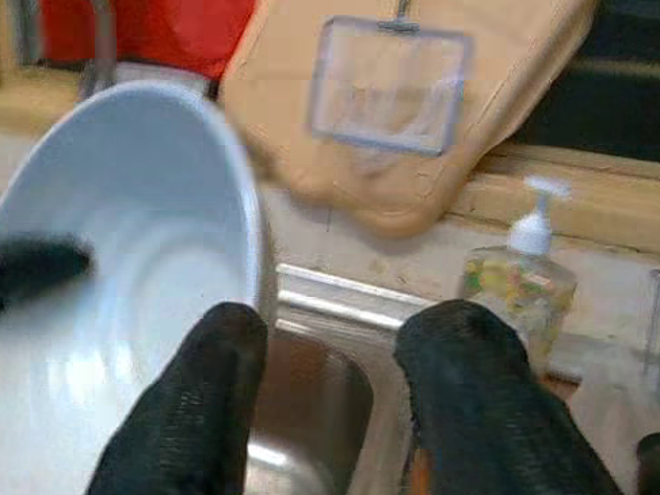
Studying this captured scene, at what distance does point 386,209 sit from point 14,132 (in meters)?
0.495

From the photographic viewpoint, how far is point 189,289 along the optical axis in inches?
9.16

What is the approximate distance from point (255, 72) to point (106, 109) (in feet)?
1.155

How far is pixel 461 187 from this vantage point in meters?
0.534

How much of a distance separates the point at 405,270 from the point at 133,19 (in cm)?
41.9

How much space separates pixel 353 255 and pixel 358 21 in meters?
0.224

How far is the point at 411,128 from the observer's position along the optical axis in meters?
0.488

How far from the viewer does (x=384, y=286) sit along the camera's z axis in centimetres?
57.1

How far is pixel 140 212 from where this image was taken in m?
0.248

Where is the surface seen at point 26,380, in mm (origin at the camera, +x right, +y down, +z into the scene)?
(-137, 60, 234)

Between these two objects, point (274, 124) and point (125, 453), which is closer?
point (125, 453)

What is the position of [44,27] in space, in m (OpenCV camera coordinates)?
(-0.317, -0.243, 0.589)

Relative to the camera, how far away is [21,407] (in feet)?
0.744

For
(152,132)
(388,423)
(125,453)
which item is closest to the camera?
(125,453)

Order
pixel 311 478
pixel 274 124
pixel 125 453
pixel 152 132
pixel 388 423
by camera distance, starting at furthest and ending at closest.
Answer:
pixel 274 124, pixel 311 478, pixel 388 423, pixel 152 132, pixel 125 453

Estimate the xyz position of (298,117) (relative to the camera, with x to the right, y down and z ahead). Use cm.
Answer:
(-3.2, -12.9, 54.9)

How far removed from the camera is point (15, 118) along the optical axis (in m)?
0.673

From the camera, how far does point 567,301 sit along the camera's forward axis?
412mm

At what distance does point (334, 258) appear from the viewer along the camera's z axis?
22.84 inches

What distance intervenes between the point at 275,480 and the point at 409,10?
0.442 meters

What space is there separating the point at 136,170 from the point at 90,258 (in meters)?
0.052

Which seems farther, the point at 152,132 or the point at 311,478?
the point at 311,478
